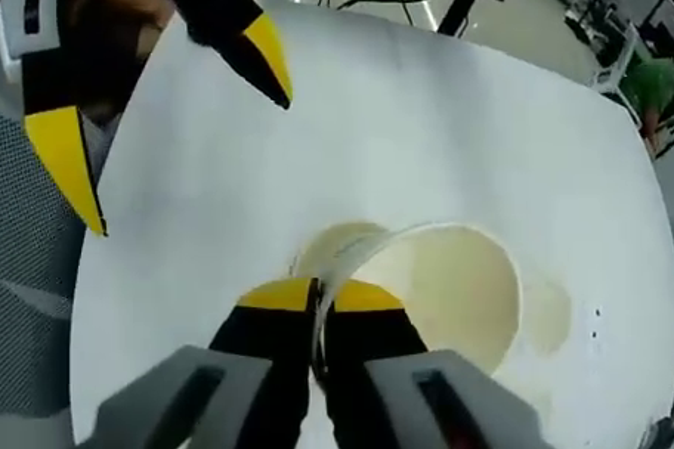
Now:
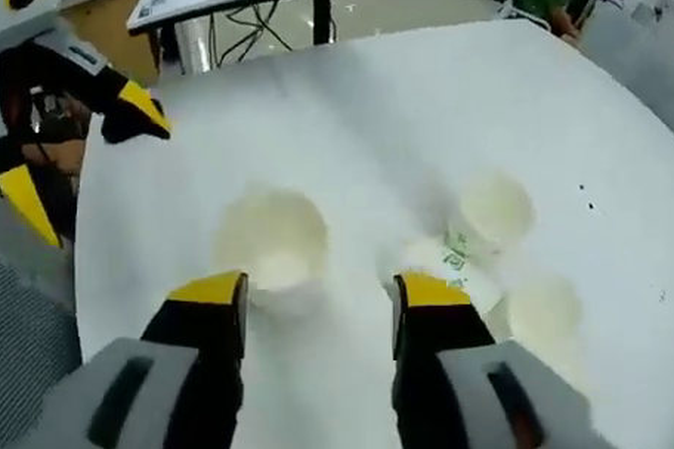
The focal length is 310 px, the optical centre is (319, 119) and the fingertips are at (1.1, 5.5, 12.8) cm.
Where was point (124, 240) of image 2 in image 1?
[171, 159]
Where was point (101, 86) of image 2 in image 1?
[219, 5]
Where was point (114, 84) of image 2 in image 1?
[241, 12]
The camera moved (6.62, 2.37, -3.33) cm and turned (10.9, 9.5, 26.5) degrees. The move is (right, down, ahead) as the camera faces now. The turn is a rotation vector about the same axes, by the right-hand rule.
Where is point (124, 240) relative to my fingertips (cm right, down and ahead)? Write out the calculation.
Same point in image 1: (171, 159)
Lens distortion: too large to triangulate
Depth: about 25.9 cm
Right of the camera: about -20.3 cm
Down from the camera: about 12.7 cm
From the fingertips = (right, down, depth) - fingertips = (-20.3, 12.7, 25.9) - (1.1, 5.5, 12.8) = (-21.4, 7.2, 13.1) cm
Between the fingers? no
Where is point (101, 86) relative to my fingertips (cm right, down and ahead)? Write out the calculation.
Same point in image 1: (219, 5)
Lens distortion: too large to triangulate
Depth: about 18.0 cm
Right of the camera: about -15.5 cm
Down from the camera: about -2.3 cm
From the fingertips = (right, down, depth) - fingertips = (-15.5, -2.3, 18.0) - (1.1, 5.5, 12.8) = (-16.6, -7.8, 5.2) cm
Between the fingers? no
